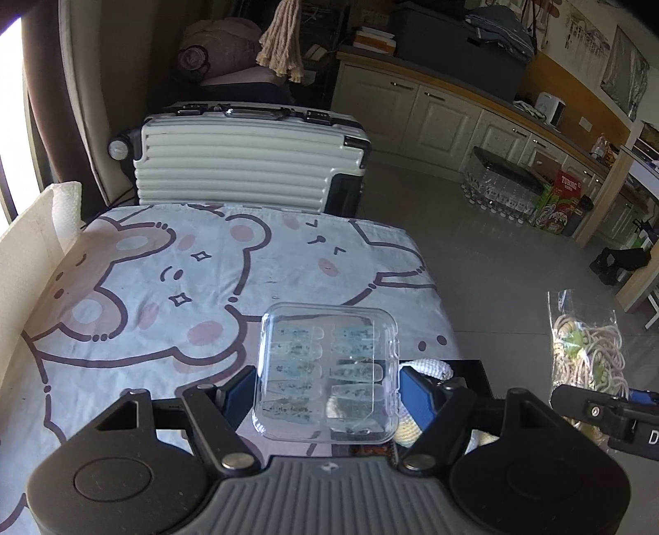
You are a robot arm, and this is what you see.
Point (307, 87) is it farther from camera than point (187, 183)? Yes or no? yes
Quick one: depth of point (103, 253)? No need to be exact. 17 inches
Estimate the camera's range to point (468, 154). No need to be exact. 51 inches
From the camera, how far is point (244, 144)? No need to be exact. 20 inches
